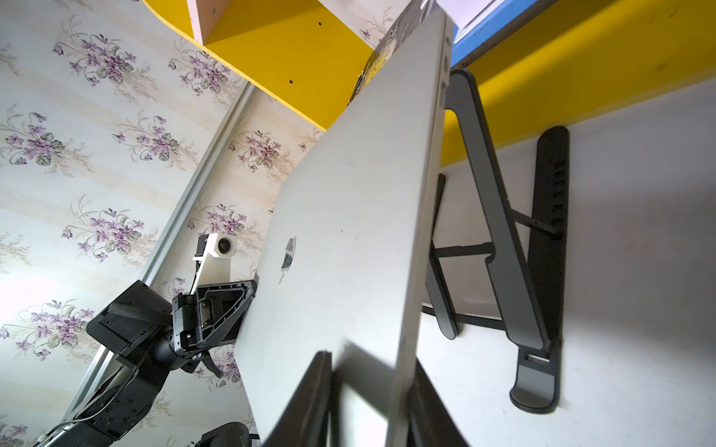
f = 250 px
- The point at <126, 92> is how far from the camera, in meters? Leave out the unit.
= 0.630
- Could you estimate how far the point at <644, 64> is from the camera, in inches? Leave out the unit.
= 8.4
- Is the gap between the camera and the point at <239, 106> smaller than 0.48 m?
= No.
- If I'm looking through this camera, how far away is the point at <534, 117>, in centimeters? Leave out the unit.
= 29.0
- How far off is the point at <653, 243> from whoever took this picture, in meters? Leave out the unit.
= 0.174
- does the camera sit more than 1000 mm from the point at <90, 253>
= No.
